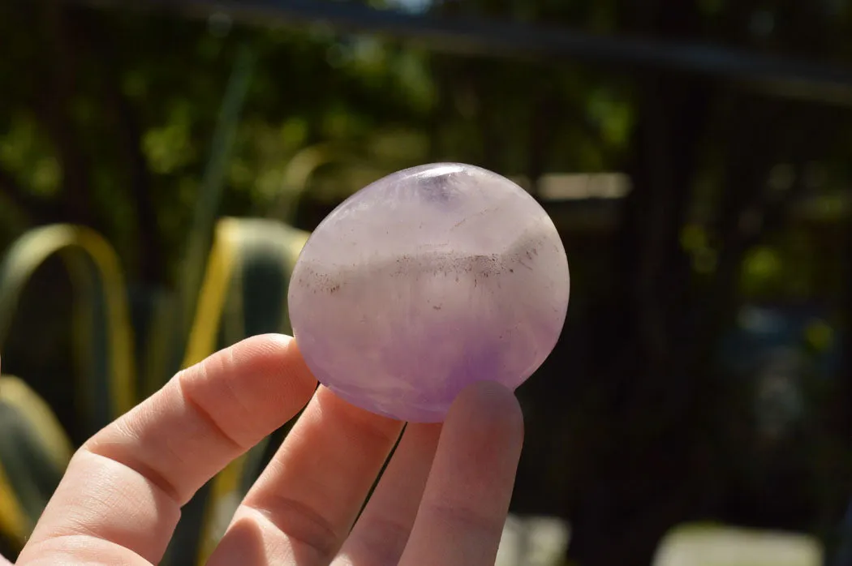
Query: Estimate the true distance between the spot at (445, 266) and the purple crystal at (428, 291). (in centimetres)
Result: 0.6 cm
Query: How far is the spot at (340, 248) from me, looking through this camera in centimetres?
Result: 27.5 cm
Query: Quick one: depth of the spot at (406, 290) in centimetres?
Result: 27.0 cm
Query: Is the purple crystal less than 37 cm out from the lens? Yes or no?
Result: Yes
